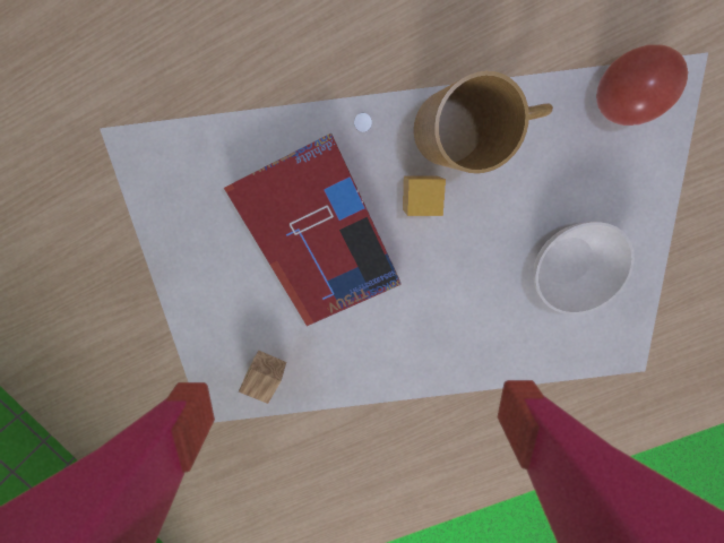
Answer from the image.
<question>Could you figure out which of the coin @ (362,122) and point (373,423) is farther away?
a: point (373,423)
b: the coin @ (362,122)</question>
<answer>a</answer>
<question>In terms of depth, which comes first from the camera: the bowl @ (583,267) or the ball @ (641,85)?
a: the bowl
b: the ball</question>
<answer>b</answer>
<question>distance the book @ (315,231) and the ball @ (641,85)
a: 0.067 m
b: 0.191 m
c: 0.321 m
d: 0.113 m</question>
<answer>c</answer>
